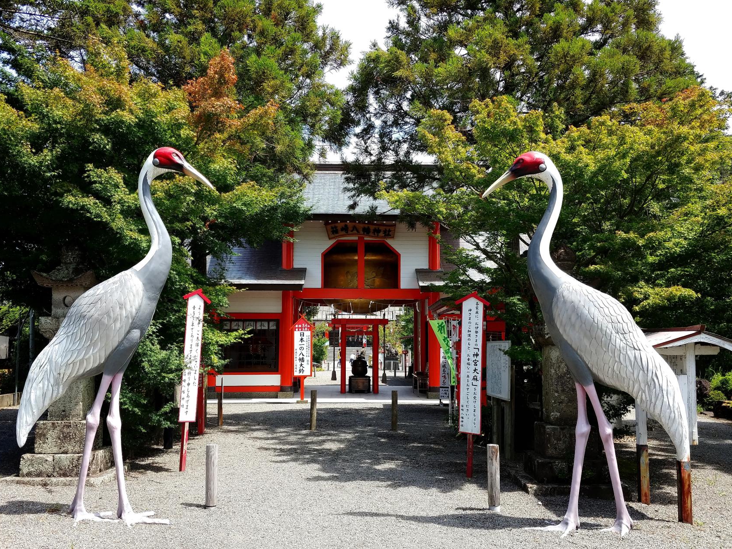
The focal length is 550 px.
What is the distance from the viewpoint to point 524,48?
11780 mm

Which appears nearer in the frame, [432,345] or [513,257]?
[513,257]

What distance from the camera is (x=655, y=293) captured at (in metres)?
7.37

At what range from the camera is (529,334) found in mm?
9527

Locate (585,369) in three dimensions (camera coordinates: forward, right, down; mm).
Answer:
(5936, 2348, 1017)

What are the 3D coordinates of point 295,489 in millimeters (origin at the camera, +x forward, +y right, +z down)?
(7574, -971, 2963)

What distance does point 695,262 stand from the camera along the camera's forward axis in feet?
26.9

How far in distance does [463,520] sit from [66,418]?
5485mm

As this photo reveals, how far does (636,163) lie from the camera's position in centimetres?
772

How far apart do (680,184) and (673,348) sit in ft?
8.14

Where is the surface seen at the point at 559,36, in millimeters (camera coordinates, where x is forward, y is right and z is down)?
(12108, 4223, -5197)

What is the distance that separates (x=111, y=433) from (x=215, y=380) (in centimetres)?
1316

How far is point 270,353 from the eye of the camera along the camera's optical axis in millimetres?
19038

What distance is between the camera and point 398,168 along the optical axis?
555 inches

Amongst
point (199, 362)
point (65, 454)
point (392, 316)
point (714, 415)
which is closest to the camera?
point (65, 454)

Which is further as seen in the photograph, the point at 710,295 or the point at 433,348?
the point at 433,348

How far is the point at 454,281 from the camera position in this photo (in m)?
9.86

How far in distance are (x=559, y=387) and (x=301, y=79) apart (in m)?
10.8

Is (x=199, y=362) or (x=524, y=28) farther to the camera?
(x=524, y=28)

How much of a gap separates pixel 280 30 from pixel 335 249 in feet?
26.4

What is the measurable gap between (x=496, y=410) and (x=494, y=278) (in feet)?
7.48

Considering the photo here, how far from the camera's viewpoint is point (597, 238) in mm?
7438

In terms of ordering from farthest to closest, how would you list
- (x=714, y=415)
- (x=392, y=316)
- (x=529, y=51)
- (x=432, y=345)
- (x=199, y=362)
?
(x=392, y=316) > (x=432, y=345) > (x=714, y=415) > (x=529, y=51) > (x=199, y=362)
